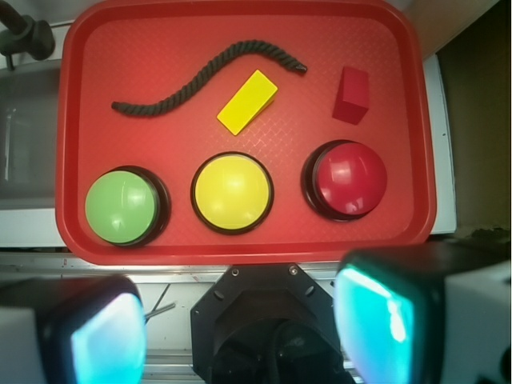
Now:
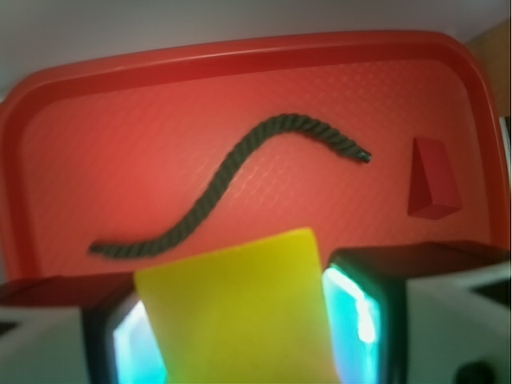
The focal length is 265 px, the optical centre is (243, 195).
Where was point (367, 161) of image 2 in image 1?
[304, 73]
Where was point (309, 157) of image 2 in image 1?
[263, 69]
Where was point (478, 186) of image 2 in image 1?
[400, 110]
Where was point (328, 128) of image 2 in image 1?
[277, 48]
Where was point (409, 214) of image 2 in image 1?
[333, 116]
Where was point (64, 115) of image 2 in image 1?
[113, 29]
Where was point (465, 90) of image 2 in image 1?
[394, 40]
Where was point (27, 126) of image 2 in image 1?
[89, 34]
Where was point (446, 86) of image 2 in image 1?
[377, 36]
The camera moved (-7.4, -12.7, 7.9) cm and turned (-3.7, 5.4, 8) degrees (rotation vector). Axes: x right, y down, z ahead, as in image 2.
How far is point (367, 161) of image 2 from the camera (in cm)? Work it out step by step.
Match in image 1: (304, 73)
Lens distortion: small
With the camera's turn undone = (304, 73) rotated by (3.7, -5.4, -8) degrees = (261, 48)
Shift in y = 48 − 161 = -113 px
Pixels from centre = 48 − 195 = -147 px
Depth = (focal length × move down − pixels from centre × move ahead) / shift = (265 × (-12.7) − (-147) × 7.9) / (-113) = (-3365.5 − (-1161.3)) / (-113) = -2204.2 / (-113) = 19.5 cm
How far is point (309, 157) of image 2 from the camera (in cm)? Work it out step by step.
Match in image 1: (263, 69)
Lens distortion: small
With the camera's turn undone = (263, 69) rotated by (3.7, -5.4, -8) degrees = (219, 47)
Shift in y = 47 − 157 = -110 px
Pixels from centre = 47 − 195 = -148 px
Depth = (focal length × move down − pixels from centre × move ahead) / shift = (265 × (-12.7) − (-148) × 7.9) / (-110) = (-3365.5 − (-1169.2)) / (-110) = -2196.3 / (-110) = 20.0 cm
